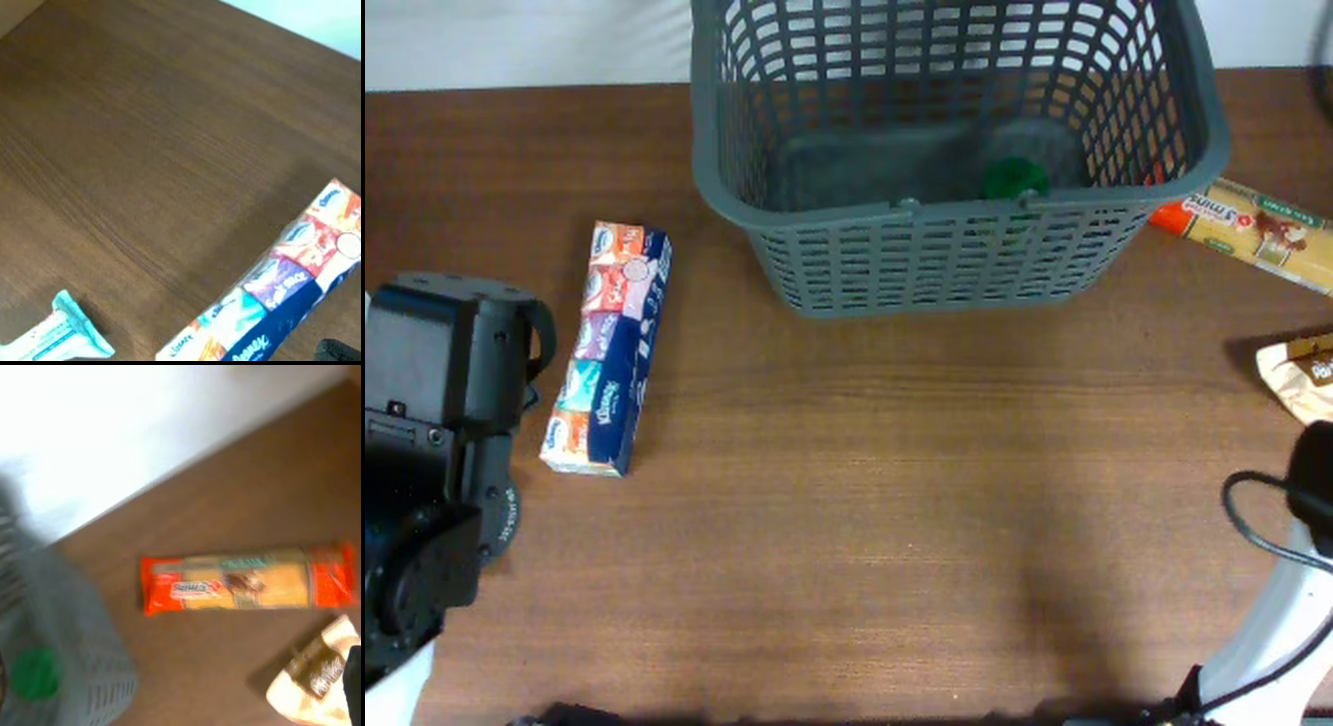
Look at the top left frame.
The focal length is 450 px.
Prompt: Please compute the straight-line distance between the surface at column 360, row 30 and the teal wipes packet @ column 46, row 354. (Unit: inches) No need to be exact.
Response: My estimate is 22 inches.

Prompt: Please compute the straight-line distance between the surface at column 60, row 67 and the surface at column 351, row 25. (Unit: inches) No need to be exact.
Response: My estimate is 16 inches.

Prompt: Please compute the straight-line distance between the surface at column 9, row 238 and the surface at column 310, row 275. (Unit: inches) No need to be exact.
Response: My estimate is 13 inches.

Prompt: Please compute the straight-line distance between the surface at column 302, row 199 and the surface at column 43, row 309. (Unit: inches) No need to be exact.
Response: My estimate is 13 inches.

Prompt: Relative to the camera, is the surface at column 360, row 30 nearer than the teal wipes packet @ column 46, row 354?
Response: no

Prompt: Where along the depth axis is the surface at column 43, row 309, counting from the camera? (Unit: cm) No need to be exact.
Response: 47 centimetres.

